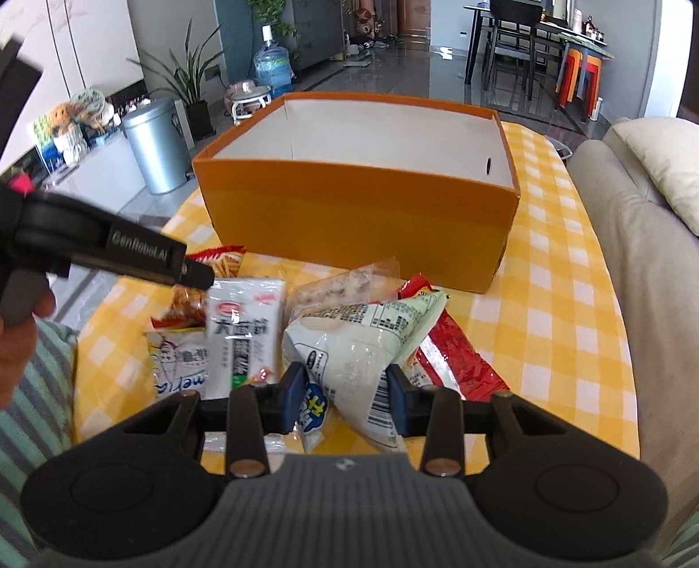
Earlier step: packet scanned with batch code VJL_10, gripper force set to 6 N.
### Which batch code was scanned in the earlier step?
VJL_10

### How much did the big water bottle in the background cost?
Can't tell from the photo.

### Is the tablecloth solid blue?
No, it has a yellow and white checked pattern.

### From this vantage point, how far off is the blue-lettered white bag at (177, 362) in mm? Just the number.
222

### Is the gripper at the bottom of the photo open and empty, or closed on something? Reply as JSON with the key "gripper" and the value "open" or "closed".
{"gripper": "closed"}

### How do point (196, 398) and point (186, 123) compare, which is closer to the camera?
point (196, 398)

